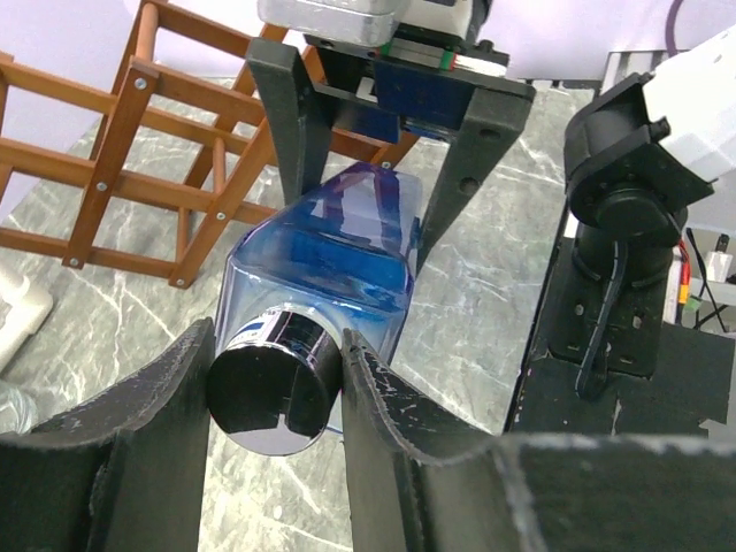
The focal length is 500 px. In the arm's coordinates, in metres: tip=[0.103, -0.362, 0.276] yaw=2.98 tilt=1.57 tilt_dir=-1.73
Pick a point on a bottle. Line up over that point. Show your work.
Bottle: pixel (321, 265)
Where the gripper would land: (284, 337)
Error right in the image ~ 0.011 m
Error up in the image ~ 0.028 m
Image right, in the arm's axes = (cos(yaw), sin(yaw)) = (cos(2.98), sin(2.98)) = (-0.987, 0.161)
Image up, in the arm's axes = (-sin(yaw), cos(yaw)) = (-0.161, -0.987)
Move = error right * image right + error up * image up = 0.011 * (-0.987, 0.161) + 0.028 * (-0.161, -0.987) = (-0.015, -0.026) m
New position = tip + move = (0.103, -0.362) + (-0.015, -0.026) = (0.088, -0.388) m
Length of the move = sqrt((-0.015)**2 + (-0.026)**2) = 0.030 m
Lined up before the move (within 0.02 m)? 0.030 >= 0.02, so no
